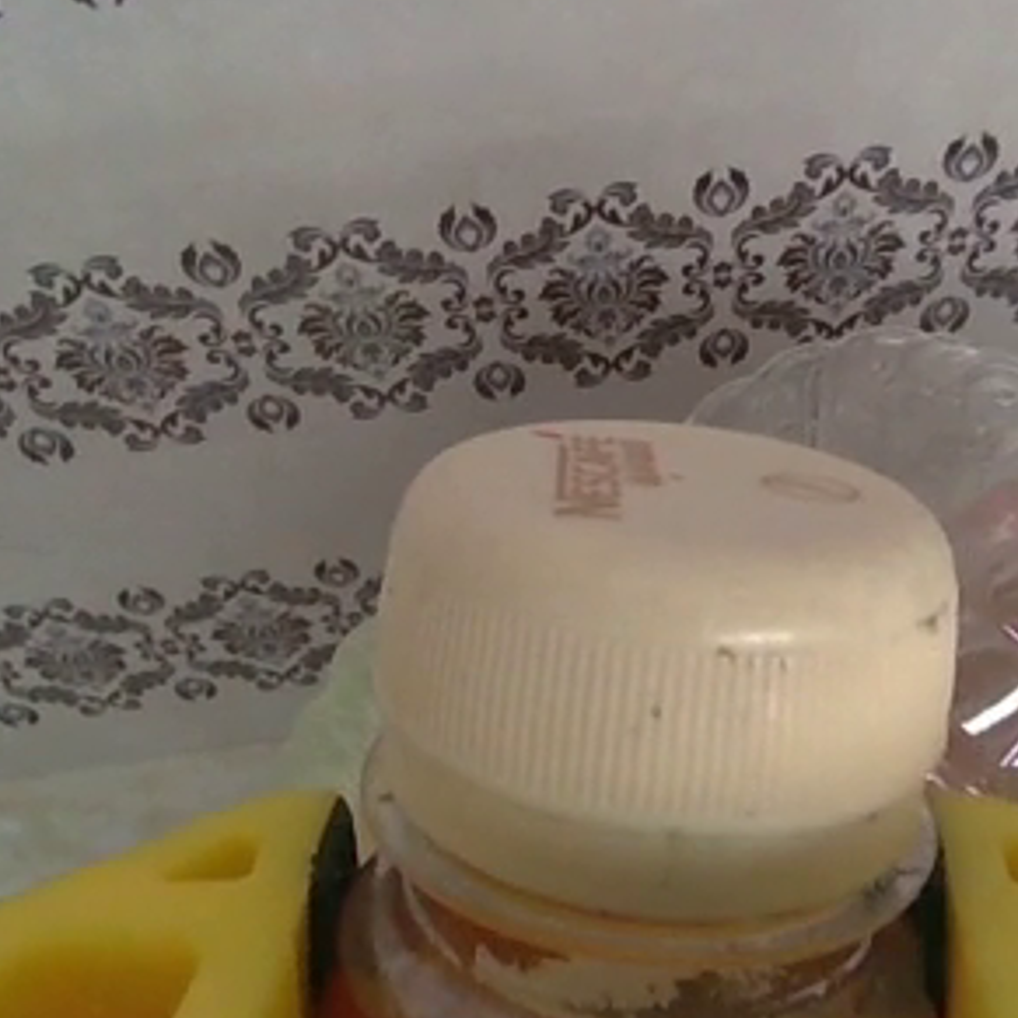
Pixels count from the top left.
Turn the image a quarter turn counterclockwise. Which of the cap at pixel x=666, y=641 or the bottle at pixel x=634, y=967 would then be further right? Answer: The bottle
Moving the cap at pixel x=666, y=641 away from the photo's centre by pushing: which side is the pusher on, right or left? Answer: Left
